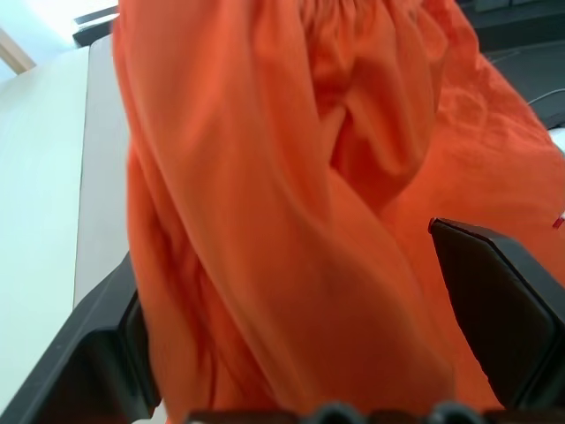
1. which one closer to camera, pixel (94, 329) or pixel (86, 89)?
pixel (94, 329)
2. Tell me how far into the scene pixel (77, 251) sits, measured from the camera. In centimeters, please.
approx. 36.0 centimeters
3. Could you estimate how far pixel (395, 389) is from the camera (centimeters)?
approx. 6.9 centimeters
